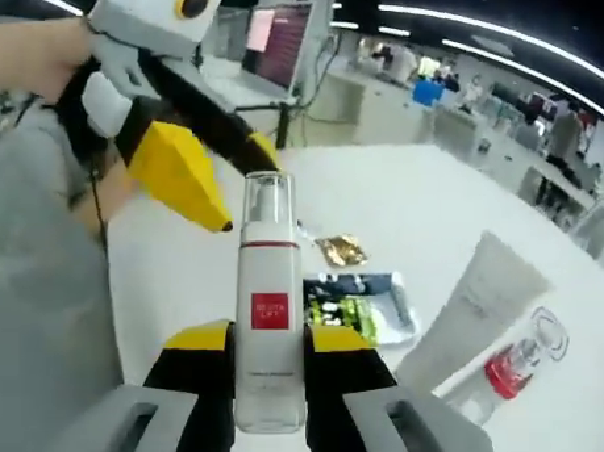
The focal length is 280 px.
Could you tell me the width of the small white bottle at (269,308) in cm? -> ~2.6 cm
I'd like the distance from the camera to the small white bottle at (269,308). I need it in cm. -> ~10.4 cm
